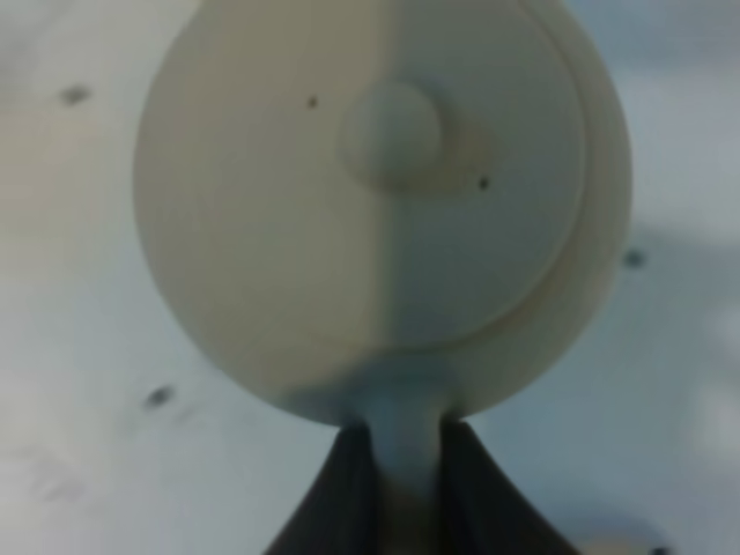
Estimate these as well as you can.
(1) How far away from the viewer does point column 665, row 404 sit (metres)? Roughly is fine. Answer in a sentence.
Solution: Along the camera's viewing axis, point column 665, row 404 is 0.26 m out.
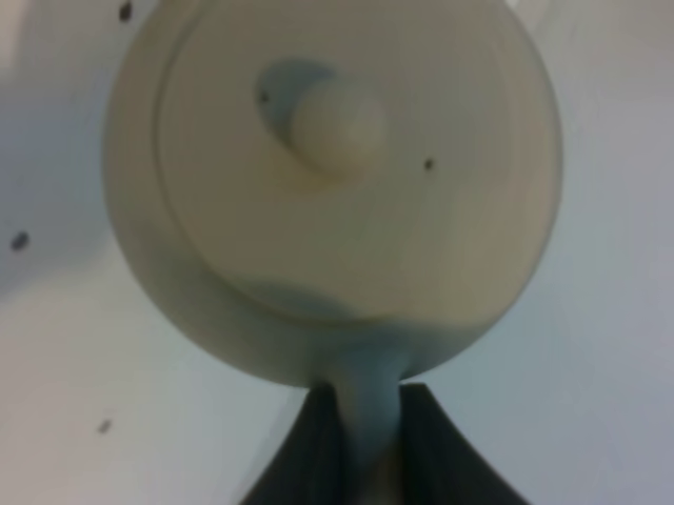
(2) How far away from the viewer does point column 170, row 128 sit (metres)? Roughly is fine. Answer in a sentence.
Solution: Along the camera's viewing axis, point column 170, row 128 is 0.16 m out.
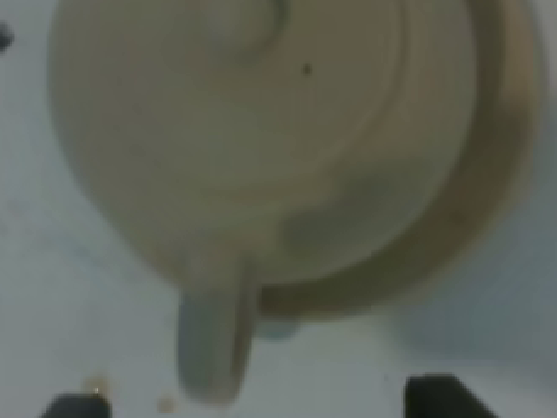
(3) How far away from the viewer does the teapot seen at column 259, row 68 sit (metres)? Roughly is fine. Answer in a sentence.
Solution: Along the camera's viewing axis, the teapot seen at column 259, row 68 is 0.18 m out.
